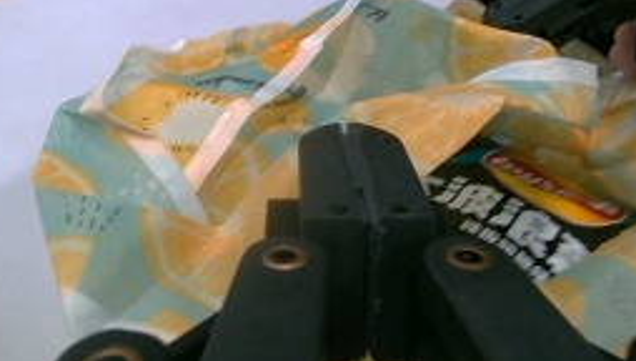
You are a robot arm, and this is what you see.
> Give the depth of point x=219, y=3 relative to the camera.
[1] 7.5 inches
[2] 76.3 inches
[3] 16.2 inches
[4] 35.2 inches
[3] 16.2 inches
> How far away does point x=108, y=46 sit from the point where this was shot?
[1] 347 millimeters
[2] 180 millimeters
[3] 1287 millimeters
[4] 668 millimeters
[1] 347 millimeters
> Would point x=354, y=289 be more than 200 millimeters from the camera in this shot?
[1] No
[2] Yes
[1] No
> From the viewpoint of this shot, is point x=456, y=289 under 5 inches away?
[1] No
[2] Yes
[2] Yes
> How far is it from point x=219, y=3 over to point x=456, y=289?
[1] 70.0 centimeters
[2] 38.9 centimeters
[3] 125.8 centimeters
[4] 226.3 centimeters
[2] 38.9 centimeters
